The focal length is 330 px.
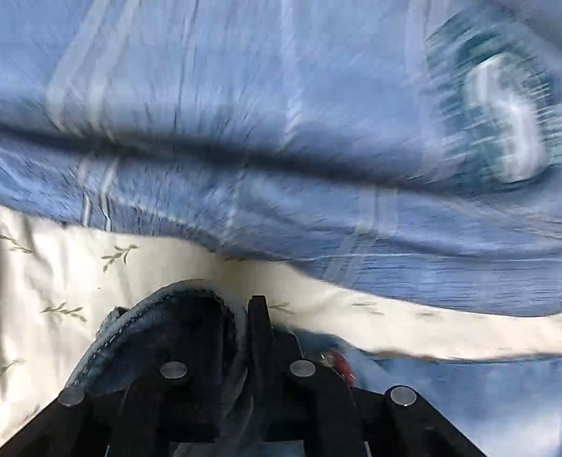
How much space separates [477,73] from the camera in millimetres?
173

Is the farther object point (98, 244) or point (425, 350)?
point (425, 350)

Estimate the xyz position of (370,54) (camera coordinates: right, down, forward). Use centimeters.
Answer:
(5.2, -9.3, 15.6)

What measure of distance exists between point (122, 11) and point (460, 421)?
1.219 ft

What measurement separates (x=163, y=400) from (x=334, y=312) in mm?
190

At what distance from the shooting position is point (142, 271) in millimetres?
196

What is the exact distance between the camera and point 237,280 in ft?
0.719

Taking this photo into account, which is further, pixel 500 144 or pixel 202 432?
pixel 500 144

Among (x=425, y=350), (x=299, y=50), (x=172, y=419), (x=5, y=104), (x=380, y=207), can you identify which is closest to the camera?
(x=172, y=419)

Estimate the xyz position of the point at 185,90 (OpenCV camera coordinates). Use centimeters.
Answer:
(-3.9, -5.9, 12.7)

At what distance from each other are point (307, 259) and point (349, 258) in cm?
3.0

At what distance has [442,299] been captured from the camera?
0.267 m

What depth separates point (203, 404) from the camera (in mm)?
65

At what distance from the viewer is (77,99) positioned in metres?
0.110

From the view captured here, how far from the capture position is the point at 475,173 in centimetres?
18.6

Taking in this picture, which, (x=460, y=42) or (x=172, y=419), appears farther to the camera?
(x=460, y=42)

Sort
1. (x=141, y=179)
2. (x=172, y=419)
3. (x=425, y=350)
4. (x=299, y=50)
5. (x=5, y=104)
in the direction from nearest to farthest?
1. (x=172, y=419)
2. (x=5, y=104)
3. (x=299, y=50)
4. (x=141, y=179)
5. (x=425, y=350)

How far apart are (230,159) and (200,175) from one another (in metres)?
0.022

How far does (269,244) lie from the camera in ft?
0.668

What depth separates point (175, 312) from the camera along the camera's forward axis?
4.97 inches

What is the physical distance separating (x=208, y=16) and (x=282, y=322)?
0.195m

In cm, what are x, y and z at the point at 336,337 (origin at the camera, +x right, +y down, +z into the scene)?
(4.2, 7.9, 23.0)

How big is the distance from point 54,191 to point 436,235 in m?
0.254
